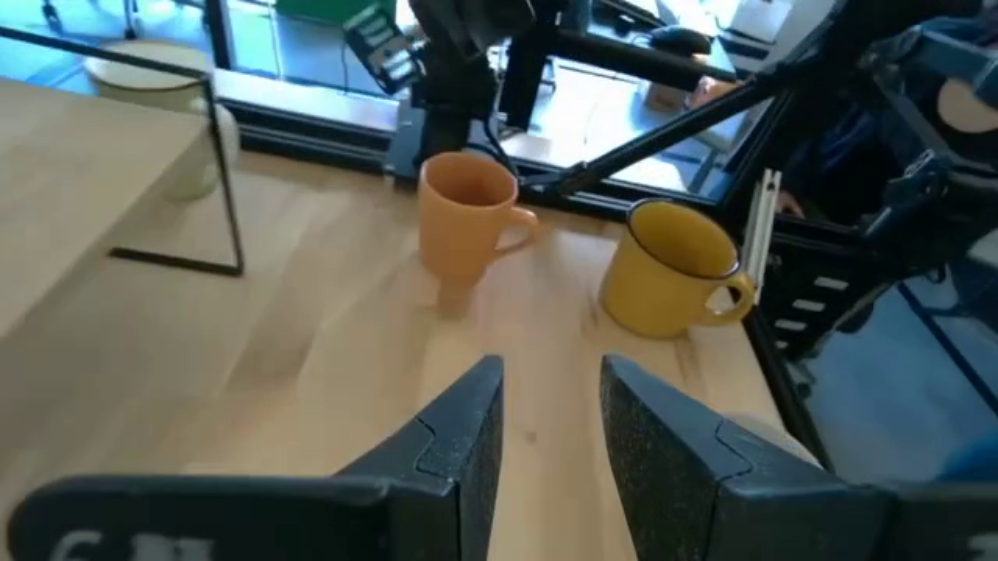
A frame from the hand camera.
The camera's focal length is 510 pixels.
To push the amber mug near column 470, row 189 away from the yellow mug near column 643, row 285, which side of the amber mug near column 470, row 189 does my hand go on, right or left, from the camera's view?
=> right
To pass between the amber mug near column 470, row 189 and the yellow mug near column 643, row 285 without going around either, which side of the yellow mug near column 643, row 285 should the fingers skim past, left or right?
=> left
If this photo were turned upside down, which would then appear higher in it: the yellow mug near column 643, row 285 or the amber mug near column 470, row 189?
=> the yellow mug
